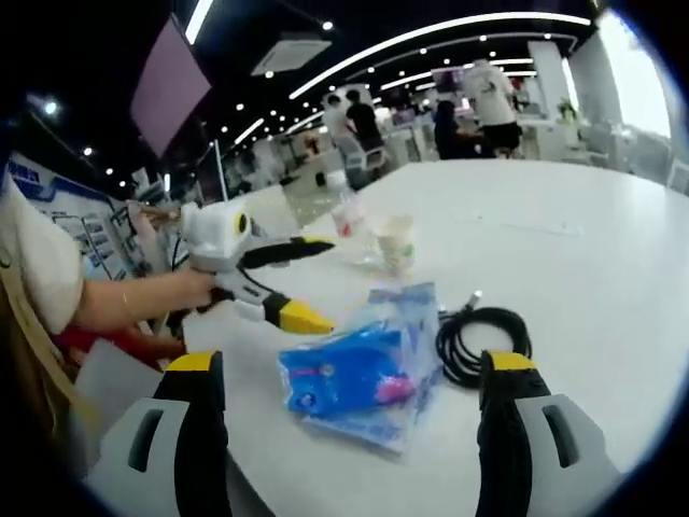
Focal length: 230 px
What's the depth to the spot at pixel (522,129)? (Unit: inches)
Roughly 70.6 inches.
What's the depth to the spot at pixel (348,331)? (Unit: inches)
Roughly 11.6 inches.
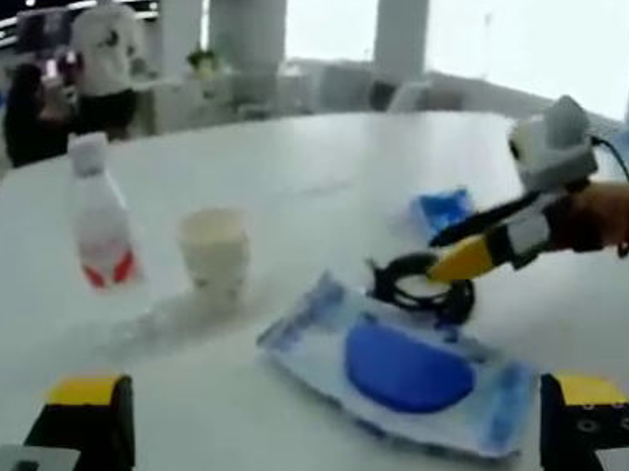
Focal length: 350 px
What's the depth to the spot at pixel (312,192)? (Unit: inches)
Roughly 22.8 inches.
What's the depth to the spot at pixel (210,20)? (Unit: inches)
Roughly 217.1 inches.
